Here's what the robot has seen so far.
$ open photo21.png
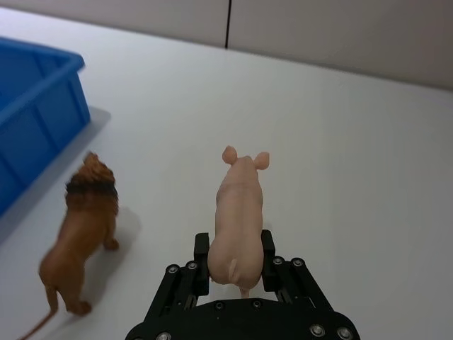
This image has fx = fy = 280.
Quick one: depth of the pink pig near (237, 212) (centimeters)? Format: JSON {"estimate_cm": 16.0}
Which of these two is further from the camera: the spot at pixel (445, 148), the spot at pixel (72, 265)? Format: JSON {"estimate": "spot at pixel (445, 148)"}
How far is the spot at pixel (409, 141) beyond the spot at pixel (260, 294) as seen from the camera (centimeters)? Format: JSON {"estimate_cm": 13.2}
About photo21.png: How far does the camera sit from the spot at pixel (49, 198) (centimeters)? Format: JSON {"estimate_cm": 23.9}
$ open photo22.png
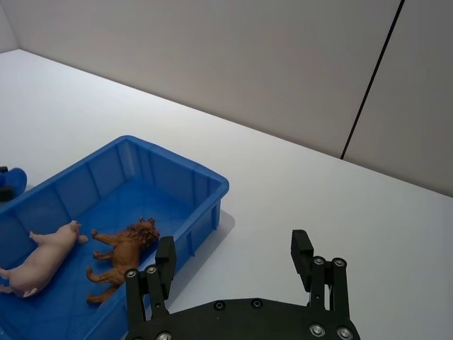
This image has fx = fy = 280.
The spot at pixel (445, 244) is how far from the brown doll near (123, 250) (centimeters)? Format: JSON {"estimate_cm": 39.2}
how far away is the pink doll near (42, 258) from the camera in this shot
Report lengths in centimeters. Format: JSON {"estimate_cm": 28.5}
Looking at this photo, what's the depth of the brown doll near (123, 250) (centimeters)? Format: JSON {"estimate_cm": 29.9}
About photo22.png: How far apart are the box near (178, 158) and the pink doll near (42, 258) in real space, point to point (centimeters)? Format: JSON {"estimate_cm": 18.1}
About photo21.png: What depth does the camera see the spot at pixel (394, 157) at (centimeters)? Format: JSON {"estimate_cm": 30.8}
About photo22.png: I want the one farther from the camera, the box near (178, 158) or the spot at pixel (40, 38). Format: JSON {"estimate": "spot at pixel (40, 38)"}
